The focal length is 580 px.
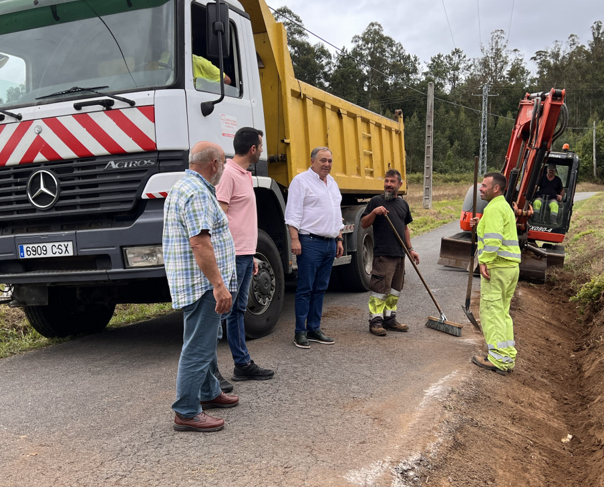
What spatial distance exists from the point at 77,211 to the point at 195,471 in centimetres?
265

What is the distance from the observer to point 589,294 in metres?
7.86

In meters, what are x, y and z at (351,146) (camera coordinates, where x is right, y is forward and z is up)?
(0.72, 8.35, 1.40)

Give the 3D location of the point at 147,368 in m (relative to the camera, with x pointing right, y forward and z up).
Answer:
(-1.28, 4.84, -1.04)

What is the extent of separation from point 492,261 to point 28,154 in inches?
160

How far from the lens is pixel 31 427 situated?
144 inches

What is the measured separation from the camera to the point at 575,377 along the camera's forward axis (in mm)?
5678

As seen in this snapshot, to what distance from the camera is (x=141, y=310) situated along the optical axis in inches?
297

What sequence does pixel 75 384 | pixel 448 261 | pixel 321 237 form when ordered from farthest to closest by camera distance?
pixel 448 261 > pixel 321 237 > pixel 75 384

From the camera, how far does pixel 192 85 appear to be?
4776mm

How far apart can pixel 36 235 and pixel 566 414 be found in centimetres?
465

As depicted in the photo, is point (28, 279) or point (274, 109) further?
point (274, 109)

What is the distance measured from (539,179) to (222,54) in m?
6.59

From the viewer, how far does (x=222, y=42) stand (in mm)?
4919

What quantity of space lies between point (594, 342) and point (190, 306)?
4909mm

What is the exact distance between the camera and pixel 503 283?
5111 mm

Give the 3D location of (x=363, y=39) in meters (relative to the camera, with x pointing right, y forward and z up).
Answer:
(6.87, 64.59, 22.68)

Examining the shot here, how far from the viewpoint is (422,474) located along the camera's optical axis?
3.04 metres

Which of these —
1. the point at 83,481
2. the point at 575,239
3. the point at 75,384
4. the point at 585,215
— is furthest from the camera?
the point at 585,215

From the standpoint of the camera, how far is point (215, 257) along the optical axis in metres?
3.37

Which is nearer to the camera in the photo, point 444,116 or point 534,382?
point 534,382

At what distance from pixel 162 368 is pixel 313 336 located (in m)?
1.51
